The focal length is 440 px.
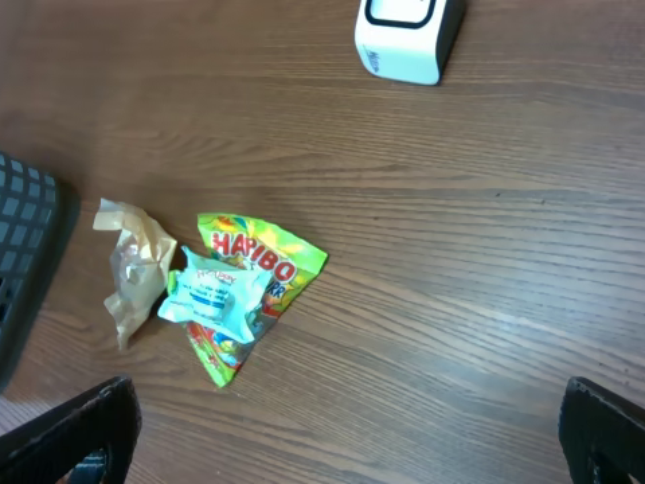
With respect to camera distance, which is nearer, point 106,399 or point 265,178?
point 106,399

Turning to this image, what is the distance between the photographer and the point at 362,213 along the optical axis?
18.17 inches

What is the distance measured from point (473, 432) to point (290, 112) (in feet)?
1.31

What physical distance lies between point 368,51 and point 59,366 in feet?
1.90

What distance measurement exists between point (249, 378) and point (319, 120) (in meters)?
0.30

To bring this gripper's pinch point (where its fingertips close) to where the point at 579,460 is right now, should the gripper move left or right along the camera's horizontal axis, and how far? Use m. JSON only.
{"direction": "right", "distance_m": 0.047}

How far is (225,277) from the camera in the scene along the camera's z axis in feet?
1.39

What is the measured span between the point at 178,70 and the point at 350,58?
280 mm

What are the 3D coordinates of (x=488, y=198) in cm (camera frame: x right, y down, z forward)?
(15.8, -4.1, 40.5)

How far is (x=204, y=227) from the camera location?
47.2 cm

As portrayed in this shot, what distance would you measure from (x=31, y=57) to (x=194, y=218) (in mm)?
571

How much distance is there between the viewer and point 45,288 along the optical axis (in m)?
0.66

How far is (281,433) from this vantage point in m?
0.45

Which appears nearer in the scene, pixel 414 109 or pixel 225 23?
pixel 414 109

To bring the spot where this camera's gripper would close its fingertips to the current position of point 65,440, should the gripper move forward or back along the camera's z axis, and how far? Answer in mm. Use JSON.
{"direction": "back", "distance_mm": 21}

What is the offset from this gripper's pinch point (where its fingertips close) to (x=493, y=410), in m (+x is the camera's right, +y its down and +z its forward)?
(0.142, 0.111, 0.271)

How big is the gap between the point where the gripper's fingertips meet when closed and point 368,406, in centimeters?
34.5

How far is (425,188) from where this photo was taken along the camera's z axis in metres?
0.43

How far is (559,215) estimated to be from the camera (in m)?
0.37

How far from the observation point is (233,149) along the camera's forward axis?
1.846ft

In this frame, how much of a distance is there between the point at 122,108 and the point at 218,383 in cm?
45.7

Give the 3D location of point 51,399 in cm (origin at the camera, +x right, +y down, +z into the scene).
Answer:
(-37.0, 21.7, 61.5)

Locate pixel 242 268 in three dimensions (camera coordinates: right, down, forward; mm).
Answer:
(-82, 27, 457)

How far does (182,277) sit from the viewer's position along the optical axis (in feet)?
1.49

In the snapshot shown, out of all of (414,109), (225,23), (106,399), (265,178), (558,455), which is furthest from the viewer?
(225,23)

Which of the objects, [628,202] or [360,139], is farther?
[360,139]

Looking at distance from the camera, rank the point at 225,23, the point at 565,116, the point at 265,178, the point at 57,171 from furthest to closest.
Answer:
the point at 57,171, the point at 225,23, the point at 265,178, the point at 565,116
